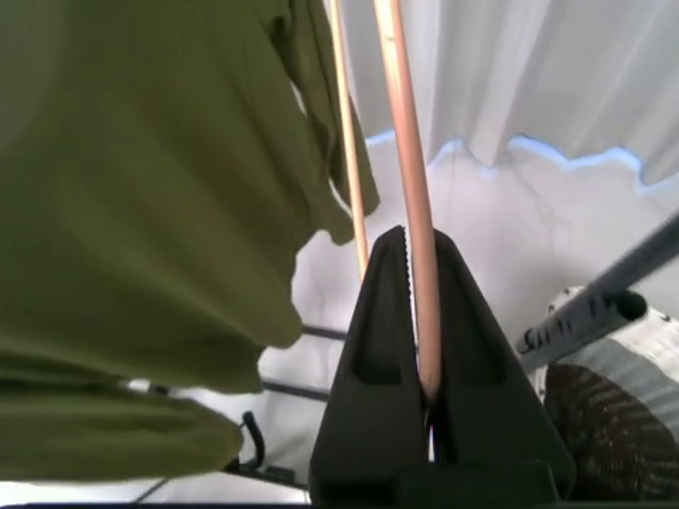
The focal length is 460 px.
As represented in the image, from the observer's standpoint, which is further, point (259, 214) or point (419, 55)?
point (419, 55)

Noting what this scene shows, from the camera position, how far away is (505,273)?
3.631 feet

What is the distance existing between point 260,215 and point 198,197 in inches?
4.21

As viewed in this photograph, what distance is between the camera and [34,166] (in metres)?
0.272

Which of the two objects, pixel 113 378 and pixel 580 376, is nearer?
pixel 113 378

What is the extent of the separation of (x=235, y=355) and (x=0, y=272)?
338 mm

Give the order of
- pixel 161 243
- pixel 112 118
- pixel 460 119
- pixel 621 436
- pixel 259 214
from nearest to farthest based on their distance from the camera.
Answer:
pixel 112 118 → pixel 161 243 → pixel 259 214 → pixel 621 436 → pixel 460 119

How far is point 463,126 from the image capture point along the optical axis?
3.797ft

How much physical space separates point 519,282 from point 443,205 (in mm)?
278

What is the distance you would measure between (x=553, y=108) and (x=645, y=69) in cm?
20.6

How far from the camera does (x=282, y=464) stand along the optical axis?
1016 millimetres

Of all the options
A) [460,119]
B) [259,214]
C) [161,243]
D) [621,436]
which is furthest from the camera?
[460,119]

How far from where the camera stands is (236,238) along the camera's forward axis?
1.567ft

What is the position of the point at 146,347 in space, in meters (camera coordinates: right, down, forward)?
(-0.180, 0.086, 0.438)

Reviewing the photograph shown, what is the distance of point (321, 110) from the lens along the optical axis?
498mm

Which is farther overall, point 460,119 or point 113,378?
point 460,119

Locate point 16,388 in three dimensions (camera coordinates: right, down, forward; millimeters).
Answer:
(-235, 98, 346)

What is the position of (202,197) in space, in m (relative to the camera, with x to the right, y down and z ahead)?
(-0.120, -0.051, 0.411)

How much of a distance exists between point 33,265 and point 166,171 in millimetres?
112

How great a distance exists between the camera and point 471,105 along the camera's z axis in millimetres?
1070

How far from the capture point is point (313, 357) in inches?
43.07

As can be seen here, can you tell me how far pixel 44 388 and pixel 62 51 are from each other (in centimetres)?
25.2

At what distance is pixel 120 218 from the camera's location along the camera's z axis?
341 mm
